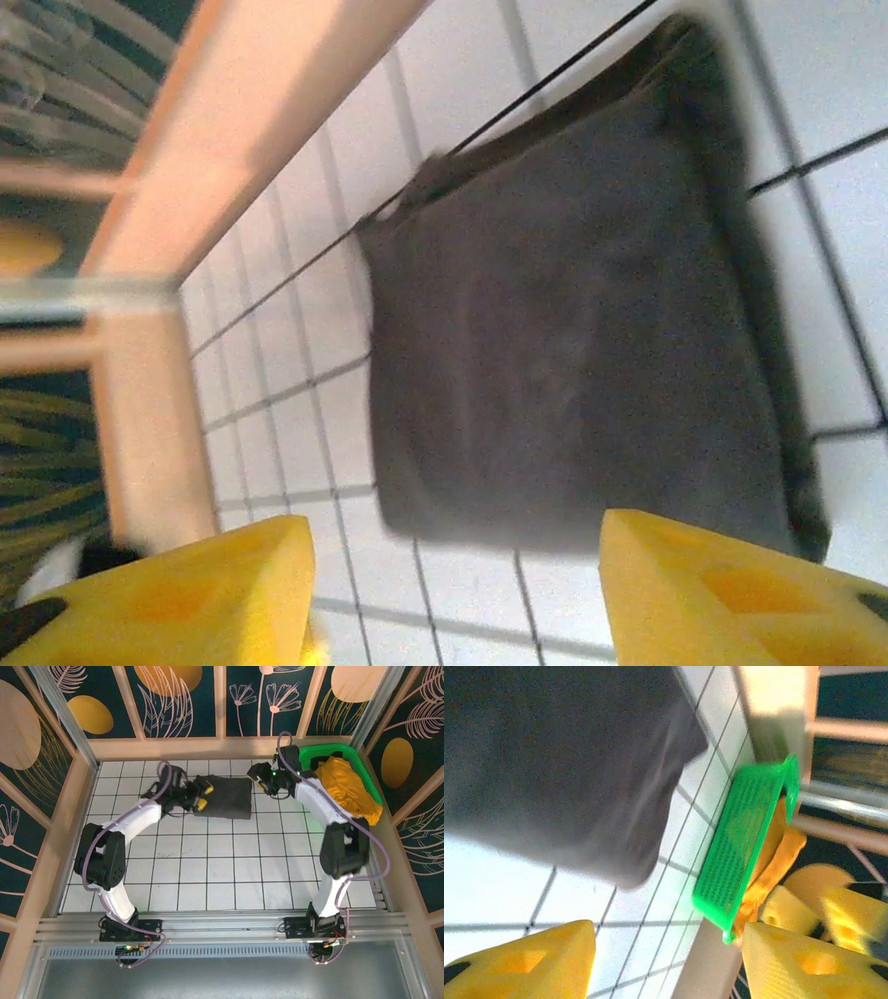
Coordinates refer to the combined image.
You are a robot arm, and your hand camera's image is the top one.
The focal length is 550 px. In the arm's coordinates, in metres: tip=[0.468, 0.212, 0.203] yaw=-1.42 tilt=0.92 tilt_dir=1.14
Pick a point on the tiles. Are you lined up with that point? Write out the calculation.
Tiles: at (611, 45)
Going straight down, the gripper lands at: (793, 416)
Gap right in the image ≈ -0.073 m
Gap up in the image ≈ 0.171 m
Image right, in the arm's axes = (cos(yaw), sin(yaw)) = (cos(-1.42), sin(-1.42)) = (0.150, -0.989)
Image up, in the arm's axes = (-sin(yaw), cos(yaw)) = (0.989, 0.150)
Move = gap right * image right + gap up * image up = -0.073 * (0.150, -0.989) + 0.171 * (0.989, 0.150) = (0.158, 0.098) m
New position = tip + move = (0.468, 0.212) + (0.158, 0.098) = (0.626, 0.310) m
Length of the move = sqrt(0.158^2 + 0.098^2) = 0.186 m
Lined up (within 0.02 m)? 0.186 >= 0.02, so no
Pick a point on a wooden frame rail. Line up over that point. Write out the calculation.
Wooden frame rail: at (265, 125)
Going straight down, the gripper lands at: (793, 416)
Gap right in the image ≈ -0.372 m
Gap up in the image ≈ 0.212 m
Image right, in the arm's axes = (cos(yaw), sin(yaw)) = (cos(-1.42), sin(-1.42)) = (0.150, -0.989)
Image up, in the arm's axes = (-sin(yaw), cos(yaw)) = (0.989, 0.150)
Move = gap right * image right + gap up * image up = -0.372 * (0.150, -0.989) + 0.212 * (0.989, 0.150) = (0.154, 0.400) m
New position = tip + move = (0.468, 0.212) + (0.154, 0.400) = (0.622, 0.612) m
Length of the move = sqrt(0.154^2 + 0.400^2) = 0.429 m
Lined up to begin with (within 0.02 m)? 0.429 >= 0.02, so no
